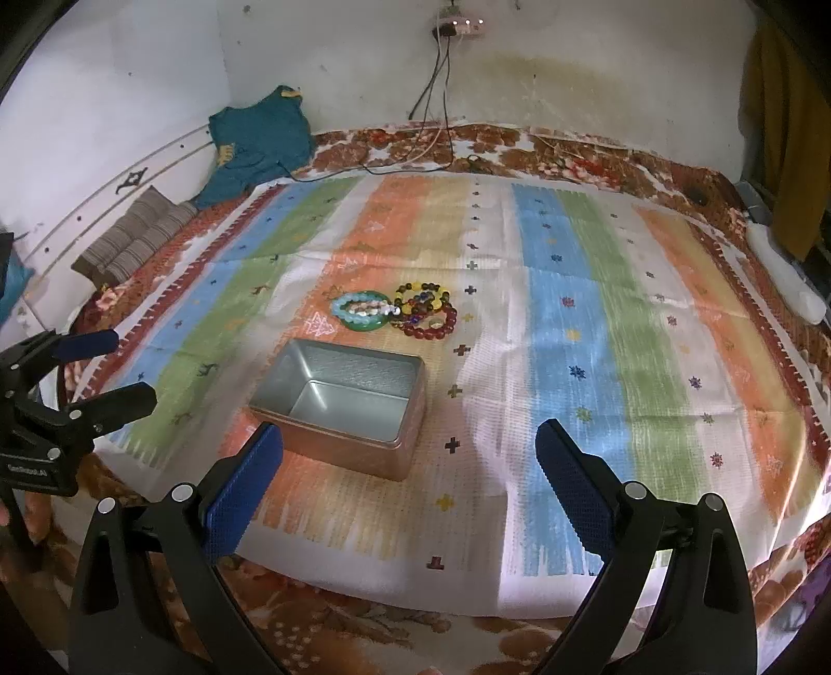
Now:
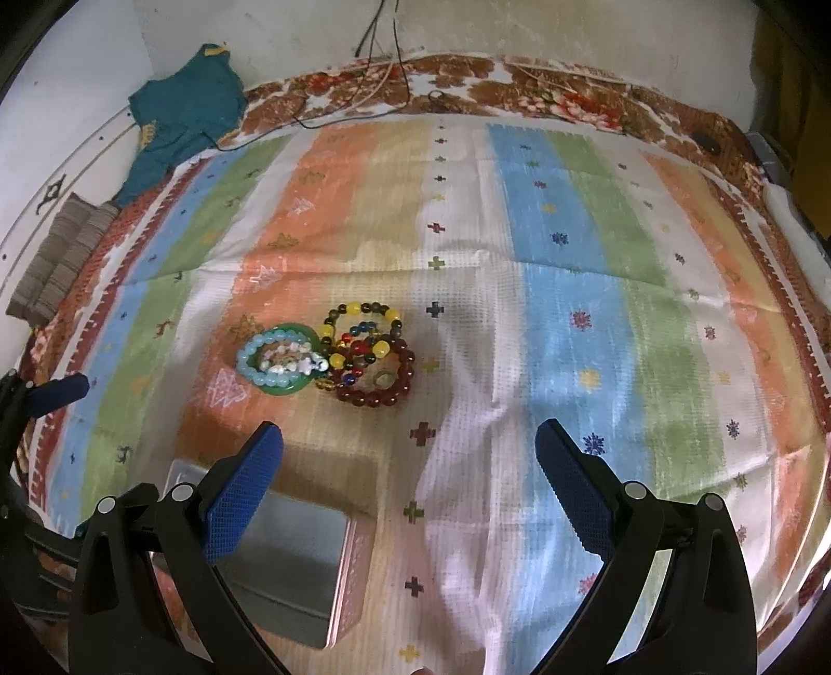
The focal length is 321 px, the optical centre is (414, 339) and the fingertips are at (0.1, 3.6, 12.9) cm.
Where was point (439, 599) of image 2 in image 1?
[472, 447]
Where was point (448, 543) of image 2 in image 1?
[478, 411]
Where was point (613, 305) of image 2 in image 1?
[592, 296]
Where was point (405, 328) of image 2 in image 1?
[451, 298]
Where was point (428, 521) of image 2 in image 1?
[465, 395]
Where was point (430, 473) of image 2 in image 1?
[466, 370]
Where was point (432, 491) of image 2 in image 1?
[468, 380]
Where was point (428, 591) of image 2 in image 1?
[464, 444]
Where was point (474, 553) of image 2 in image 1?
[496, 421]
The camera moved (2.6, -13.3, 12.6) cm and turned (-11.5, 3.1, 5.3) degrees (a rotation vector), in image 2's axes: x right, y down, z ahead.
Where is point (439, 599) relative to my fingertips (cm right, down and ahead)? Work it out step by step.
In image 1: (472, 447)
Lens distortion: too large to triangulate
Estimated depth ≈ 15.9 cm
Right of the camera ≈ 1.7 cm
Down from the camera ≈ 17.2 cm
From the fingertips = (right, down, depth) - fingertips = (1.7, 17.2, 15.9) - (0.1, 3.6, 12.9) = (1.6, 13.6, 3.0) cm
Would the fingertips close on that exact spot? no
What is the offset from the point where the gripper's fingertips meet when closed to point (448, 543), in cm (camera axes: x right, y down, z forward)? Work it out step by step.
In image 1: (478, 411)
Lens distortion: too large to triangulate
Estimated depth ≈ 18.1 cm
Right of the camera ≈ 2.3 cm
Down from the camera ≈ 13.6 cm
From the fingertips = (right, down, depth) - fingertips = (2.3, 13.6, 18.1) - (0.1, 3.6, 12.9) = (2.2, 10.0, 5.2) cm
Would the fingertips close on that exact spot? no
